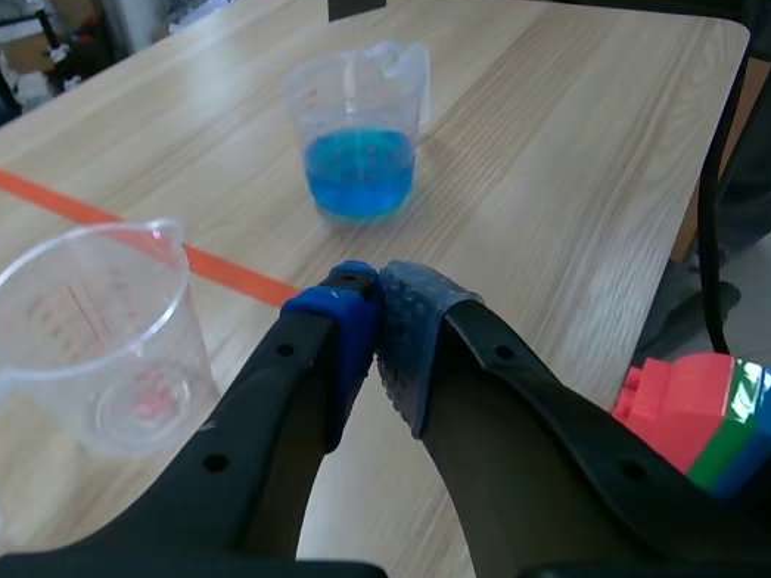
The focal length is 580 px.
lens-to-blue solution distance:
37.3 centimetres
the blue solution real width:
7.2 centimetres
